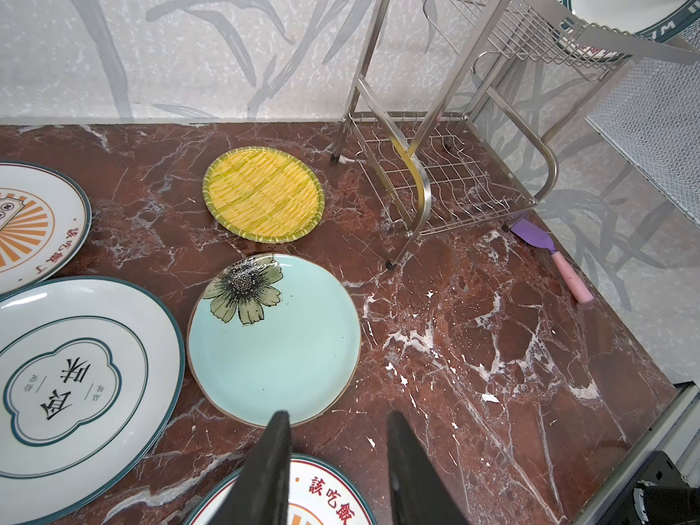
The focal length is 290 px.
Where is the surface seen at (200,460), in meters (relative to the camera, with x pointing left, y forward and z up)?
(0.147, 0.285, -0.181)

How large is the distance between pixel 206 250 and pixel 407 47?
1.818ft

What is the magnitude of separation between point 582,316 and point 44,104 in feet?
3.134

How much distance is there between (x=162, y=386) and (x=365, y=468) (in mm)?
229

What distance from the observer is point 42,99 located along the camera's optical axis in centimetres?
41.2

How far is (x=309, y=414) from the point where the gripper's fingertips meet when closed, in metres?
0.248

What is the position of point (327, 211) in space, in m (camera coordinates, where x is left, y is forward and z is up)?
(0.038, 0.495, 0.080)

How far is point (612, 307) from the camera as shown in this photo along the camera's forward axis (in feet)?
2.164

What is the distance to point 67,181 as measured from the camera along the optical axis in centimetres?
35.7

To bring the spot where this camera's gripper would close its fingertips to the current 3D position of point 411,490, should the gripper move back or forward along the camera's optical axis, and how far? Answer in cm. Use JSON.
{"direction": "back", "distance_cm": 2.9}

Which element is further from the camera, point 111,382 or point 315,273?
point 315,273

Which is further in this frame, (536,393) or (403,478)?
(536,393)

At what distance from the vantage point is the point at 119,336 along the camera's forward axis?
30.7 cm

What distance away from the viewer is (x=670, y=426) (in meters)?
0.503

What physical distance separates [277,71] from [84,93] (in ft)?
0.975

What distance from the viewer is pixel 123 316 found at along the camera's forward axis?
31.4 cm

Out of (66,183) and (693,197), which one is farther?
(693,197)

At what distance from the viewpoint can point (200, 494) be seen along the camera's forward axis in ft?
0.895

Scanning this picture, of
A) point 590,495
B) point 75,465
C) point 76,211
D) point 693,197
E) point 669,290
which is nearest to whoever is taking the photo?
point 75,465

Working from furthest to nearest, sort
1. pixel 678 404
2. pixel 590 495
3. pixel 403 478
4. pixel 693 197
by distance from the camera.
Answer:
pixel 678 404, pixel 693 197, pixel 590 495, pixel 403 478

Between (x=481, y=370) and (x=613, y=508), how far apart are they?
0.712 ft

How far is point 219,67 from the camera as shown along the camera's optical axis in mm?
483

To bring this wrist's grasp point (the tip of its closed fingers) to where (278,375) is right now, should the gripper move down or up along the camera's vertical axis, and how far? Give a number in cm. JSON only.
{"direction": "down", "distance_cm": 7.2}

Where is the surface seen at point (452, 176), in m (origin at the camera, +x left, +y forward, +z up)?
(-0.230, 0.666, 0.182)

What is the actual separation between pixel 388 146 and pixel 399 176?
3.36 inches

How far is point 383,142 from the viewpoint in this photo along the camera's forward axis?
64.6cm

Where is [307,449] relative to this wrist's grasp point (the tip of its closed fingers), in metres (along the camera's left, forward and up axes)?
(0.043, 0.226, -0.139)
